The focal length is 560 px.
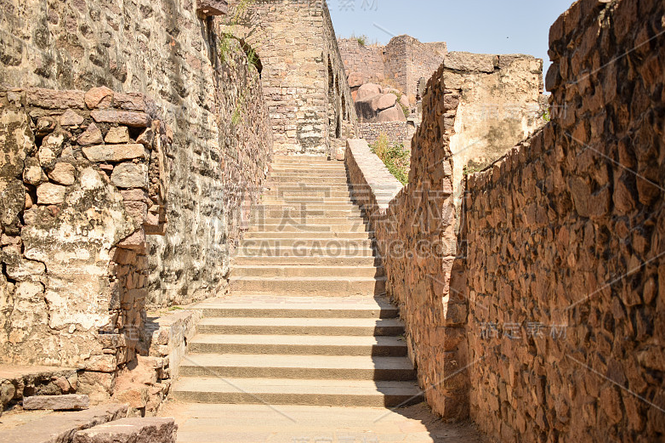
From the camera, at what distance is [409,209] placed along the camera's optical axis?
549 centimetres

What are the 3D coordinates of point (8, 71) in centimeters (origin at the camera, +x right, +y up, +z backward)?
(-205, 95, -355)

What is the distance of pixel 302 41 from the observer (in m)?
15.4

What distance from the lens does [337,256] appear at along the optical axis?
839 cm

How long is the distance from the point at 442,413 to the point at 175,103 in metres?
4.37

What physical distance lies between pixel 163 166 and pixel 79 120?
2.15 feet

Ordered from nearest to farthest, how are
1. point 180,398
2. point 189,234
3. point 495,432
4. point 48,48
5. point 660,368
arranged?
point 660,368, point 495,432, point 48,48, point 180,398, point 189,234

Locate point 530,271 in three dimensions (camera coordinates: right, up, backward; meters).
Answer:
(0.93, -0.24, -2.63)

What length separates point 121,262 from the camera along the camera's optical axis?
380 centimetres

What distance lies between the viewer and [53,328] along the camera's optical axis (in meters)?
3.49

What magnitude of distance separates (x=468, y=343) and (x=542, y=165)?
185cm

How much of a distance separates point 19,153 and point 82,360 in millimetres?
1350

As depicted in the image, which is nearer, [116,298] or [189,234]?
[116,298]

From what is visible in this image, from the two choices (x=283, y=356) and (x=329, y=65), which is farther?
(x=329, y=65)

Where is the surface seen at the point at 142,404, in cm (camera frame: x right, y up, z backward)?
(-130, -125, -385)

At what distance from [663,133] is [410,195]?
3972mm

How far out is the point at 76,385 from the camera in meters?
3.51

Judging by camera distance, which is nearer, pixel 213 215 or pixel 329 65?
pixel 213 215

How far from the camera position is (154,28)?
19.6 ft

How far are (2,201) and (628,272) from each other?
3.40m

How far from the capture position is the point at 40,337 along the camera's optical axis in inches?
136

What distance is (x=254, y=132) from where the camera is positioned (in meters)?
10.7

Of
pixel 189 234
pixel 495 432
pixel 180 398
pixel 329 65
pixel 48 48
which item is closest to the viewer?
pixel 495 432
